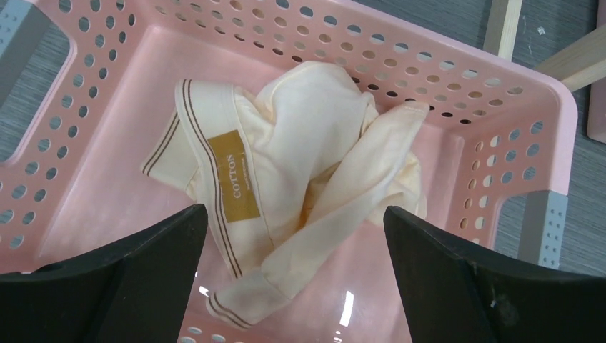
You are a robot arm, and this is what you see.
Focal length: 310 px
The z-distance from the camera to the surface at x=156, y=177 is 22 cm.
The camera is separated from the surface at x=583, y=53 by 17 cm.
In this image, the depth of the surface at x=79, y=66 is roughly 19 cm.
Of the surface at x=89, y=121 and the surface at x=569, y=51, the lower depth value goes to the surface at x=569, y=51.
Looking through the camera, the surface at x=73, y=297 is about 6 cm away.
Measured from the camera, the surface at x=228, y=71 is 24 cm away.
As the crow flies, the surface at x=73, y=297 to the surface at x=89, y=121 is 19 cm.
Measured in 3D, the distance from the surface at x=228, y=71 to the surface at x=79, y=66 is 10 cm.
